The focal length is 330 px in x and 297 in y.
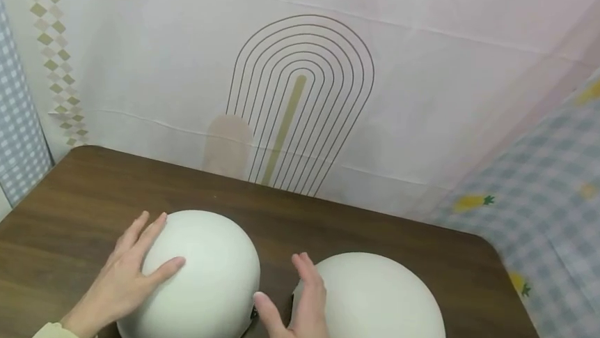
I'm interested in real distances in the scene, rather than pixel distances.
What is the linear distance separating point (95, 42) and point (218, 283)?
495 mm

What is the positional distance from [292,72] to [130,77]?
1.002 feet

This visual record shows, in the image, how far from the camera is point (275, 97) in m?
0.618

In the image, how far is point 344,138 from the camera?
0.674 m

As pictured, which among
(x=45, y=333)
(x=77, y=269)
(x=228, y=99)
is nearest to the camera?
(x=45, y=333)

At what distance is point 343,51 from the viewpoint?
55.3cm

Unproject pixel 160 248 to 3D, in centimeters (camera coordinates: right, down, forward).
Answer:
(-19.1, 12.2, 43.6)

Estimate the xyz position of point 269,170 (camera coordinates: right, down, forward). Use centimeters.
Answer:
(-6.9, 0.4, 74.8)

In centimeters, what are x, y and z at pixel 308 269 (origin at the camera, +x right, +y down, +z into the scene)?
(1.0, 13.9, 42.6)

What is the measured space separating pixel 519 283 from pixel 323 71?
623 mm

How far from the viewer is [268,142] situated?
0.689m

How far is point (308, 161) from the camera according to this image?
0.724 metres

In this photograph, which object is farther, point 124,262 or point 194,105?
point 194,105

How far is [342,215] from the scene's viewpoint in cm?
79.6

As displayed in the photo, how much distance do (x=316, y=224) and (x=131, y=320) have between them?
434mm

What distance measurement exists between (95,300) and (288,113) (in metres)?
0.460

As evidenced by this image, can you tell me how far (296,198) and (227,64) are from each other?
14.65 inches

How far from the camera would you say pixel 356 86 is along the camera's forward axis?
595mm

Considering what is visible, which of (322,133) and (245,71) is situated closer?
(245,71)

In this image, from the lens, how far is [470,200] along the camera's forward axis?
78.5 cm

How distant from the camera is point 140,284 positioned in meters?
0.379

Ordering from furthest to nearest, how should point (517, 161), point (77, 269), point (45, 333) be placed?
point (517, 161) > point (77, 269) > point (45, 333)

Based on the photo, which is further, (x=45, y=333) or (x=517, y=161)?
(x=517, y=161)
